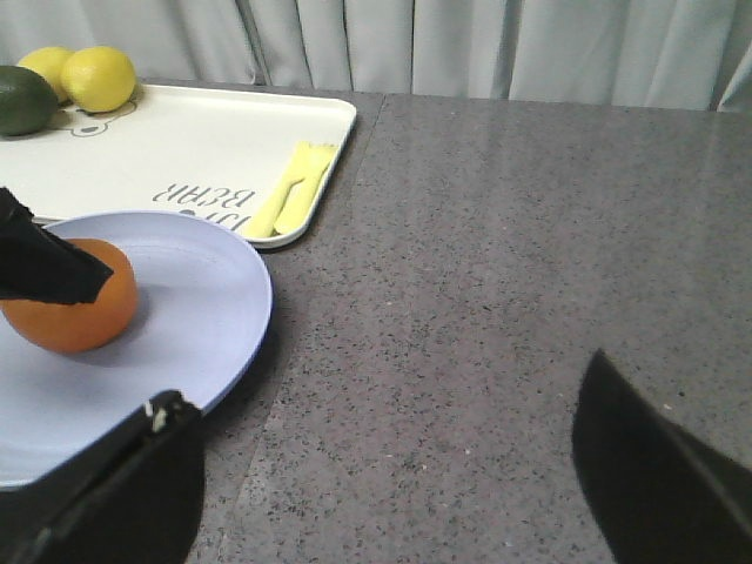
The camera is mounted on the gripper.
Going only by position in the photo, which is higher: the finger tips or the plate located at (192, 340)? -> the plate located at (192, 340)
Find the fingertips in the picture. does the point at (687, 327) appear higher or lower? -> higher
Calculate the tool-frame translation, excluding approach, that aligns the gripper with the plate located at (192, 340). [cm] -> 12.1 centimeters to the left, then 10.4 centimeters down
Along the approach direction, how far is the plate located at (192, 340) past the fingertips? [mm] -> roughly 236 millimeters
